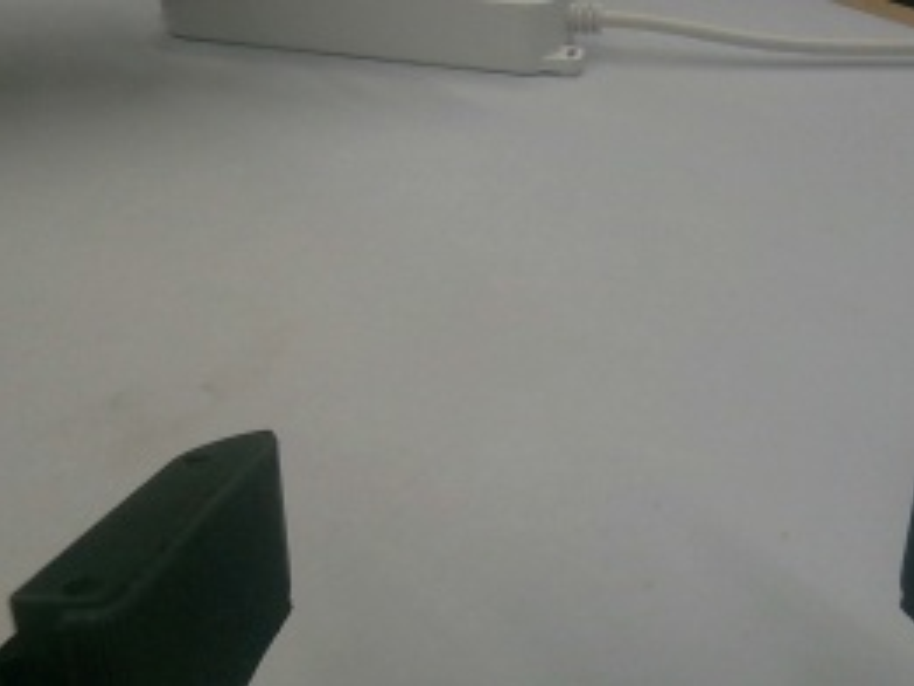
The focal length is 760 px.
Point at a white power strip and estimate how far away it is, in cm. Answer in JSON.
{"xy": [509, 36], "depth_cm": 34.5}
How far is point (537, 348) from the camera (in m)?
0.219
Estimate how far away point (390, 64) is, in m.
0.363
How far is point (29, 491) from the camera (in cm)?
17.8
